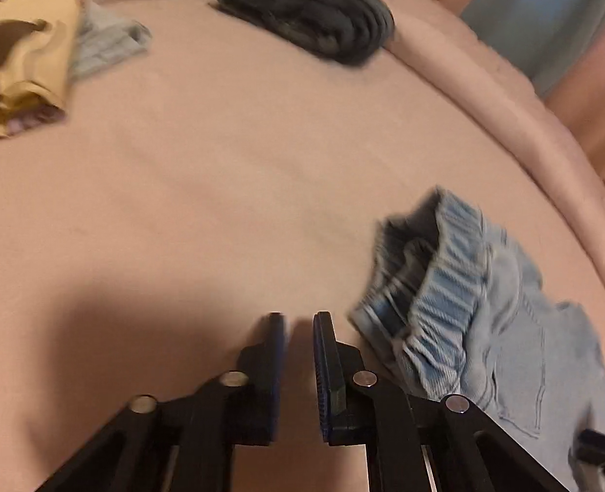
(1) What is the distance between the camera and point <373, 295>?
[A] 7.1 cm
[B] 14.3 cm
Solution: B
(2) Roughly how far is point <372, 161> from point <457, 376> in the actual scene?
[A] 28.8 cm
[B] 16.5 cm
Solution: B
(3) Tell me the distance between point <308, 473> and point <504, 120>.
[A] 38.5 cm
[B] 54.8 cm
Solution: B
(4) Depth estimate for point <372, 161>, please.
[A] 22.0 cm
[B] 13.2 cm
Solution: A
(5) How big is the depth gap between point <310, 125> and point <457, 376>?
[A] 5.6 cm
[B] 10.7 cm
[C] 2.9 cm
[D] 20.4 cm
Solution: B
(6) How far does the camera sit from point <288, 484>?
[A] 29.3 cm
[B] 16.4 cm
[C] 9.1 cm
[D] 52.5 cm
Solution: C
